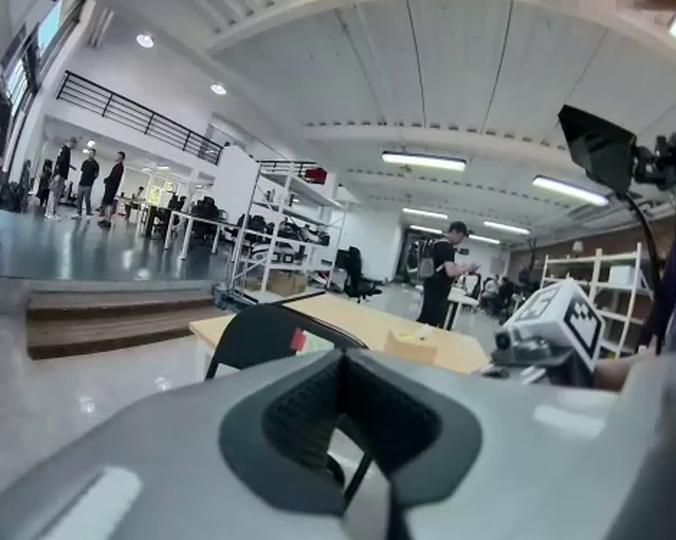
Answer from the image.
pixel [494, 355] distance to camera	206 mm
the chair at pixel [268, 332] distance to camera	483 mm
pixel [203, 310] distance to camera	2066 mm
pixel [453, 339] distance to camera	1091 mm
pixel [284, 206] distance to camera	2561 mm
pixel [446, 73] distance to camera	1373 mm
